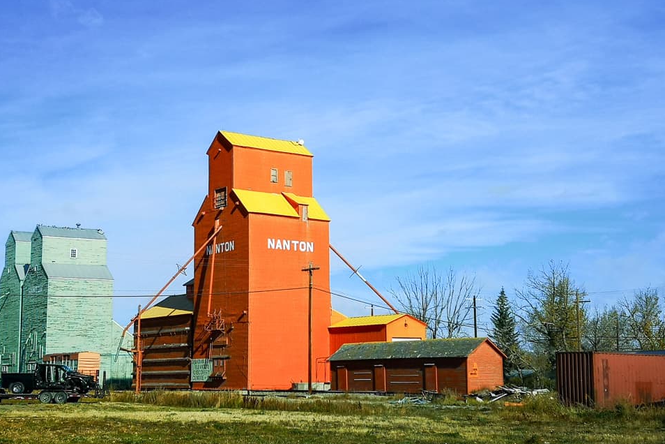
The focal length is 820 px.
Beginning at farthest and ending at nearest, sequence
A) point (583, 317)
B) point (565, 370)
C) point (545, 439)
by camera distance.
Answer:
point (583, 317) → point (565, 370) → point (545, 439)

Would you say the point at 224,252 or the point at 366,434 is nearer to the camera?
the point at 366,434

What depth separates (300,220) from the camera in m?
59.7

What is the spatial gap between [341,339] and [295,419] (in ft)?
91.7

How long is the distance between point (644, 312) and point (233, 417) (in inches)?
2213

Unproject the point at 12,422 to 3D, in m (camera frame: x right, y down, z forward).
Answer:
(-11.24, 7.05, 28.87)

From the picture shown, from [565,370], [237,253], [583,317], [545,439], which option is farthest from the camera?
[583,317]

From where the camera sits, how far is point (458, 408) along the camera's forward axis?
122 feet

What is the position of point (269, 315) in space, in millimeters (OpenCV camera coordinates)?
(-4363, 6483, 56698)

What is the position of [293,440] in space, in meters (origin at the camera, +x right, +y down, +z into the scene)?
(-1.10, 6.10, 22.98)

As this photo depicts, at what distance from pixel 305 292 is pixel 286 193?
7810 mm

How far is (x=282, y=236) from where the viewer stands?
5861cm

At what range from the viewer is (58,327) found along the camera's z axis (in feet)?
250

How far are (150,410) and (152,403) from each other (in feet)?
22.7

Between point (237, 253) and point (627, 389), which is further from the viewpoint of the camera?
point (237, 253)

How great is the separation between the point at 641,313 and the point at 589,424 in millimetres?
53690

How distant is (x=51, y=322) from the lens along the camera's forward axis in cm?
7592

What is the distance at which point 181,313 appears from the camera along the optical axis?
62.4 metres

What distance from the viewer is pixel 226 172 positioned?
198 ft

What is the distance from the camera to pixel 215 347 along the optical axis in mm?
58063

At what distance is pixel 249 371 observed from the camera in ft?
180

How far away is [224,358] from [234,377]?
1.65 m

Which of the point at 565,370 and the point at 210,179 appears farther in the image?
the point at 210,179
